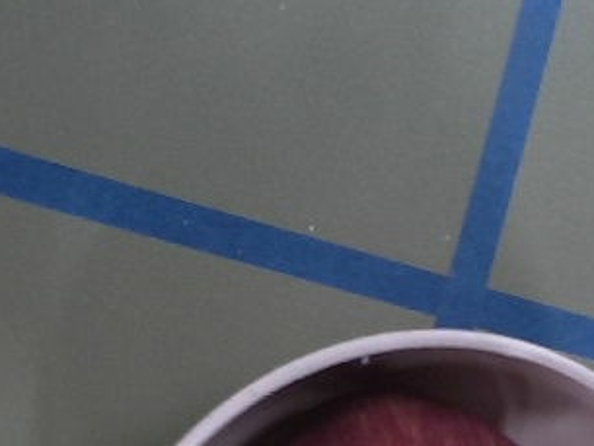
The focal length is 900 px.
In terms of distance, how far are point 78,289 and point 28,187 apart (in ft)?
0.082

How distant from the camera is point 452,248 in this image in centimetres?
21.7

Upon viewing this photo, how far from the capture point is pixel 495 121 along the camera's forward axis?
0.218m

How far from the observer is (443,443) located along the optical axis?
169 millimetres

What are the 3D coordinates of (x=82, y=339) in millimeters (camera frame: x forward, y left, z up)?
(210, 48, -26)

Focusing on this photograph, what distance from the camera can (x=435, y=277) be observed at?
0.217 m

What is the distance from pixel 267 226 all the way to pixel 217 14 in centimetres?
5.0

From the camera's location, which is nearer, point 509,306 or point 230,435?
point 230,435

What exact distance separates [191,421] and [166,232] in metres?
0.044

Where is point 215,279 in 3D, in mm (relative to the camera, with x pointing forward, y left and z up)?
(213, 19, -13)

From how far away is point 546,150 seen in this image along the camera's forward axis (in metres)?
0.219

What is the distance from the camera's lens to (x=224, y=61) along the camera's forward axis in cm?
21.1

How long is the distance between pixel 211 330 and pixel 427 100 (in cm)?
7.5

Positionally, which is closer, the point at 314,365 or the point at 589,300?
the point at 314,365

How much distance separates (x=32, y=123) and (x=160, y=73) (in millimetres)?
30

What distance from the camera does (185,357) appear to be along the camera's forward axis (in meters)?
0.212

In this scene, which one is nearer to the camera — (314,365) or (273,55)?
(314,365)

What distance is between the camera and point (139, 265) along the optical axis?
8.31 inches

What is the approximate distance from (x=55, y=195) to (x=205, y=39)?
4.9cm

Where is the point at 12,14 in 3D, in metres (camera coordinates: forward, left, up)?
(0.207, 0.062, 0.046)

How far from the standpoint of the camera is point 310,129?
21.4cm
